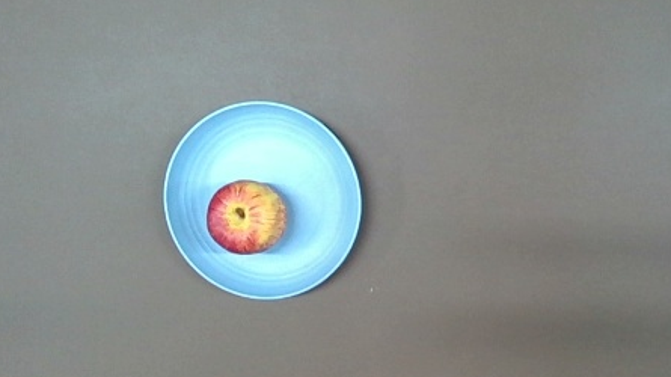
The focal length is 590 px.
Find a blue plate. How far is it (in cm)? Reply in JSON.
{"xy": [270, 142], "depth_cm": 59.5}
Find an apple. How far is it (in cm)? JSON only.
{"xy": [246, 210], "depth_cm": 55.1}
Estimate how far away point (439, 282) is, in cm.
62.9
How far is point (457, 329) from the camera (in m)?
0.64
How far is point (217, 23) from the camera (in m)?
0.58
